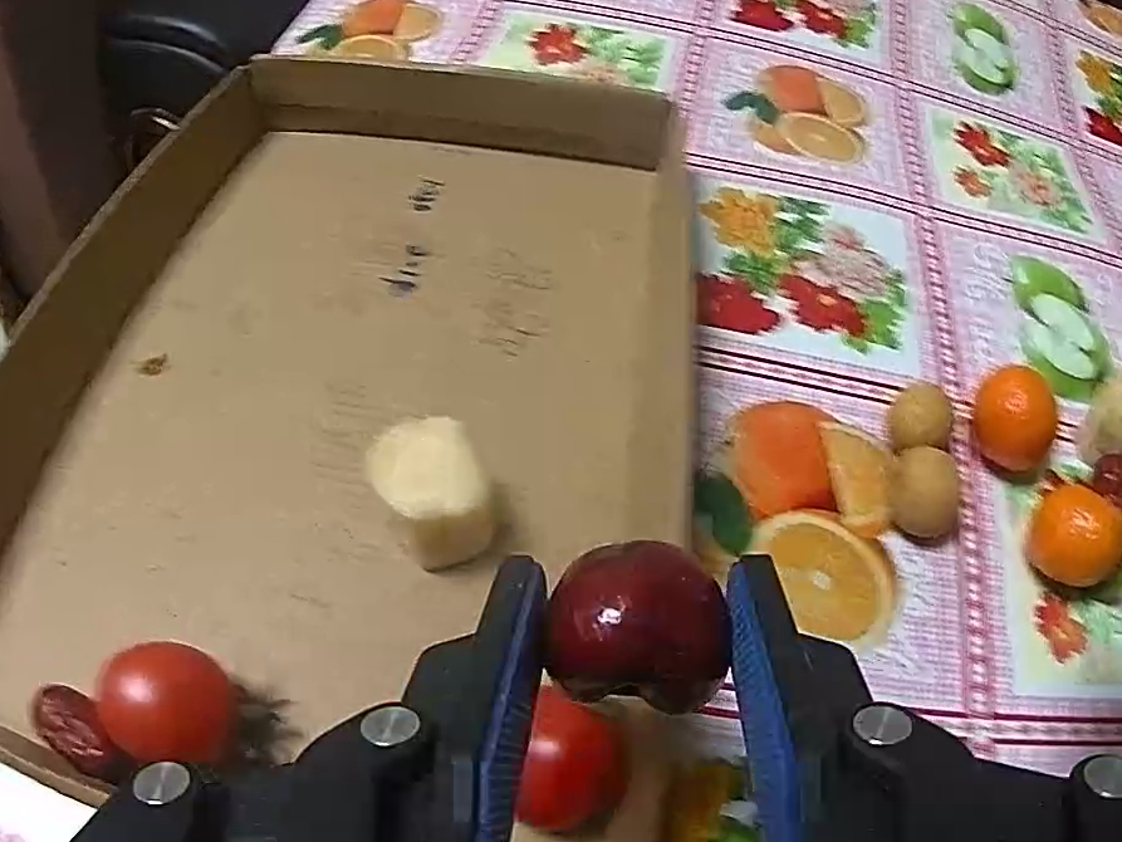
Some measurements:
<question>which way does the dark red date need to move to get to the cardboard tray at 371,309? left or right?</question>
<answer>Right</answer>
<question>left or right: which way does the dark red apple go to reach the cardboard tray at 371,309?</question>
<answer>Left</answer>
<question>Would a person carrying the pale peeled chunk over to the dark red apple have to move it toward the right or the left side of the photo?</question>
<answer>Right</answer>
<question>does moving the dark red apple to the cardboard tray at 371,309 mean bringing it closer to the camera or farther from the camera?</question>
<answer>Farther</answer>
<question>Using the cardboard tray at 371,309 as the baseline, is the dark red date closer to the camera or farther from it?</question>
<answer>Closer</answer>
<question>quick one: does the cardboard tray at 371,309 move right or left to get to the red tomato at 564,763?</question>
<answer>Right</answer>
